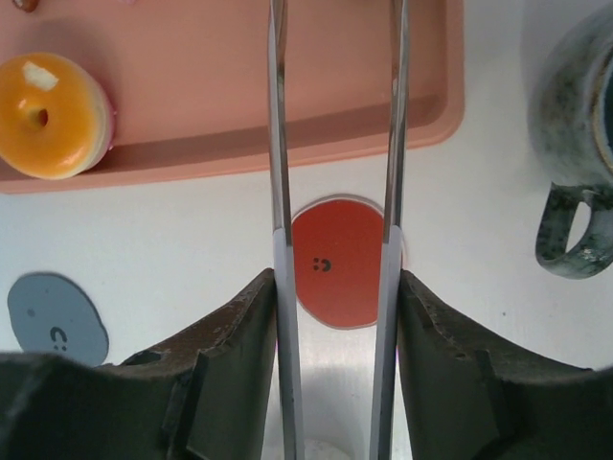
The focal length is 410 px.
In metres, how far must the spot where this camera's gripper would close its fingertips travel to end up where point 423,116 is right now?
0.11

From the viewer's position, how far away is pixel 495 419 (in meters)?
0.05

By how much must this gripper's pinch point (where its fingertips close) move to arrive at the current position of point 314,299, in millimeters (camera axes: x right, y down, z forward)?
(-6, 30, 129)

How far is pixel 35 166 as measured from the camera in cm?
24.4

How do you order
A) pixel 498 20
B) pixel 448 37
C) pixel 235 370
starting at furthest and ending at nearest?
pixel 498 20, pixel 448 37, pixel 235 370

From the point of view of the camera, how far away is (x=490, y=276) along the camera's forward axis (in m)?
0.25

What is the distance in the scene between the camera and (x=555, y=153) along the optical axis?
17.0 cm

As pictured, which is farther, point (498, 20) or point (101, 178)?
point (101, 178)

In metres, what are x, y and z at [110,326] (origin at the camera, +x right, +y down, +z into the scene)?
(-0.149, 0.074, 0.328)

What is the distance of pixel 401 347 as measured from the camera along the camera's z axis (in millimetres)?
125

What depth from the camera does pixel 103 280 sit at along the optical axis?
1.047ft

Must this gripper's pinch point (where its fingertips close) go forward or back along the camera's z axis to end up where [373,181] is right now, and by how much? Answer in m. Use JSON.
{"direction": "forward", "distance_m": 0.103}

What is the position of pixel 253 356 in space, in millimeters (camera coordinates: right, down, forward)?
(-13, 31, 102)

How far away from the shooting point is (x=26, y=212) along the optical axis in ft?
1.05

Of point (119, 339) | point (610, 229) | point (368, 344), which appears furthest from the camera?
point (119, 339)

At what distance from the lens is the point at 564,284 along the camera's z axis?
0.24m

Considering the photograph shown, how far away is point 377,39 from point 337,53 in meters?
0.02

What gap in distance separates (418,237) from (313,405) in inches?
5.78

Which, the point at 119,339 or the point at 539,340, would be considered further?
the point at 119,339

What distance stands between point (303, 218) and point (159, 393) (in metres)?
0.22

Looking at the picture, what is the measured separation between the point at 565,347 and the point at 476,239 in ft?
0.30

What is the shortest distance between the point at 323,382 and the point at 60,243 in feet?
0.72

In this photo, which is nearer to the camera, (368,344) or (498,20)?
(498,20)

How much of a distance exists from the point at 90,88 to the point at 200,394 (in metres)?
0.23

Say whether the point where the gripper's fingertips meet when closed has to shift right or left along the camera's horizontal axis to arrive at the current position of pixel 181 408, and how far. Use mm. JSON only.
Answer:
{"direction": "left", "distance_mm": 29}

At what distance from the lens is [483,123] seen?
228 mm

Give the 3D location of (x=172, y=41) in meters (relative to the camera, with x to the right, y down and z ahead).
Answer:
(-0.077, -0.109, 0.246)
